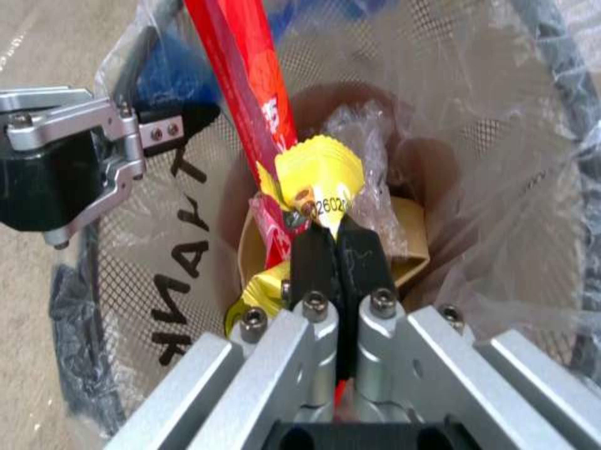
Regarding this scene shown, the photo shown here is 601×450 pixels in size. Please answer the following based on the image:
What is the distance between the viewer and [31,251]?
0.627 metres

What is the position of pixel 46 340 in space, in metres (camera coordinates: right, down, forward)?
(-0.466, 0.156, 0.551)

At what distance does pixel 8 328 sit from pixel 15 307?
0.100 ft

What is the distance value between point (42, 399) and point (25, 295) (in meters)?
0.168

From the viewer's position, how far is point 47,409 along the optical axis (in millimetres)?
513

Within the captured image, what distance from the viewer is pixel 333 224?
127 mm

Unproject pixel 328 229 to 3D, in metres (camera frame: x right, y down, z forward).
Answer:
(0.011, 0.001, 0.126)

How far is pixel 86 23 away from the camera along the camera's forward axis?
850 millimetres

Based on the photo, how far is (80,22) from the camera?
857 mm

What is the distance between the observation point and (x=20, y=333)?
22.05 inches

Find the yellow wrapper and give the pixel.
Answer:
(320, 182)

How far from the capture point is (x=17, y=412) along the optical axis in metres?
0.513

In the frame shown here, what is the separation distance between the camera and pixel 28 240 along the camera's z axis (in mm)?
636
